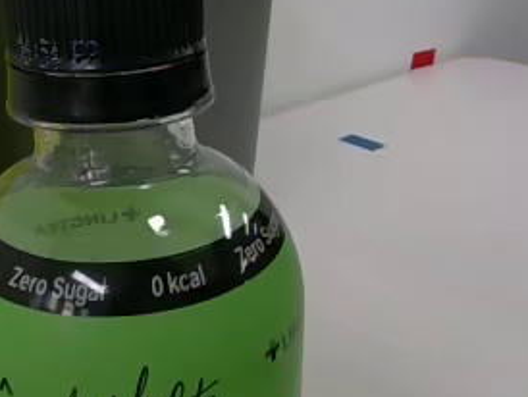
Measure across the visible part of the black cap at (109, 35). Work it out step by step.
Real size ≈ 2.9 cm
Endpoints: (5, 40), (204, 31)
Size in the image = sqrt((204 - 5)^2 + (40 - 31)^2) = 199 px
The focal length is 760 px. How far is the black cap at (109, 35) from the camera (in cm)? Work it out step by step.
Depth = focal length * real size / size in the image = 760 * 2.9 / 199 = 11.1 cm
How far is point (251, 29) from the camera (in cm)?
40.2
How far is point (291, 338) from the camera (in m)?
0.124
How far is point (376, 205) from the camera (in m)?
0.513
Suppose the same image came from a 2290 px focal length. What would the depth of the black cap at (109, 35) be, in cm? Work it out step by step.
Depth = focal length * real size / size in the image = 2290 * 2.9 / 199 = 33.4 cm
